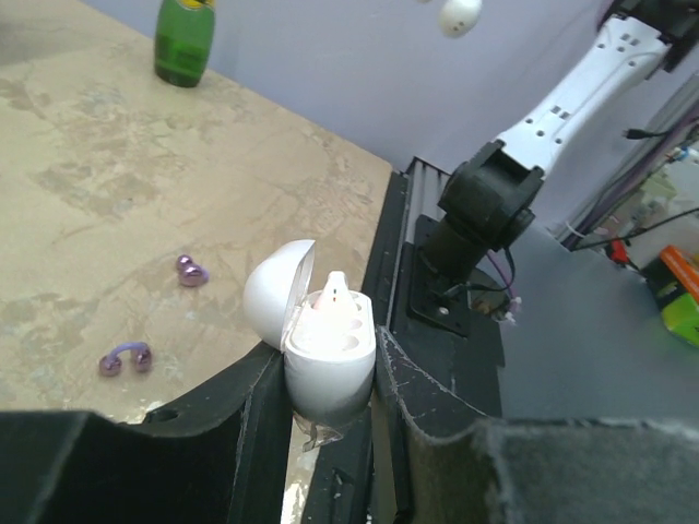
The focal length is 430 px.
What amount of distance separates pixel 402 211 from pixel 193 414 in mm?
534

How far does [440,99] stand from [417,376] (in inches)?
25.70

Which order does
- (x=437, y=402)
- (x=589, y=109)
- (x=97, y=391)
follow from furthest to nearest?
(x=589, y=109)
(x=97, y=391)
(x=437, y=402)

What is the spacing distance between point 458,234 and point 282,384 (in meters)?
0.37

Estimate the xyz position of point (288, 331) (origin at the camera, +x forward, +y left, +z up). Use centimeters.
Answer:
(11.2, 1.8, -1.7)

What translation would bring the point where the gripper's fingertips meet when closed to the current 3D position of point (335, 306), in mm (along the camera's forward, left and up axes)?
(-27, -2, 13)

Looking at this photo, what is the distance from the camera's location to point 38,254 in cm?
30.0

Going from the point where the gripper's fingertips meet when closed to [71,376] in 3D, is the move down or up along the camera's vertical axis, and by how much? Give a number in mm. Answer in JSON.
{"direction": "down", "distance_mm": 42}

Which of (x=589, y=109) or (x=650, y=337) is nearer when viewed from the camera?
(x=589, y=109)

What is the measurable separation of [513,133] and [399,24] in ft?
1.04

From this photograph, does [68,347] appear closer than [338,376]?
No

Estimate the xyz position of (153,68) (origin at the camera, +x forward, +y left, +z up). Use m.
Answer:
(0.575, 0.277, 0.269)

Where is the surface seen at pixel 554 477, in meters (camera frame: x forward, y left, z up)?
(0.031, -0.015, -0.016)

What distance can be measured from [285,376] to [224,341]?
0.23 m

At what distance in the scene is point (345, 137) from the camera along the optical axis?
73.0 cm

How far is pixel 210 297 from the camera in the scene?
34.0 centimetres

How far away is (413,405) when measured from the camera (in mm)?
80

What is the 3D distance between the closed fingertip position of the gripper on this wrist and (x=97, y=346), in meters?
0.20

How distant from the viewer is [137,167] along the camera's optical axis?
414mm

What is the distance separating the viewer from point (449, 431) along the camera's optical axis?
0.06 m

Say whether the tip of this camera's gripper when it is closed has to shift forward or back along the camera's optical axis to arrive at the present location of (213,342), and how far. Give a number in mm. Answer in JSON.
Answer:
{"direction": "forward", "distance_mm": 164}

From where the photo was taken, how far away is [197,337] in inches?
12.13

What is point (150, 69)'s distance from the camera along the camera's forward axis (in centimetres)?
56.9

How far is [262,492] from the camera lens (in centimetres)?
8.1

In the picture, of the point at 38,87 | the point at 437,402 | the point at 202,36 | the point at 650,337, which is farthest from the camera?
the point at 650,337

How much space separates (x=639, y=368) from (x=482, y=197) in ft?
1.14
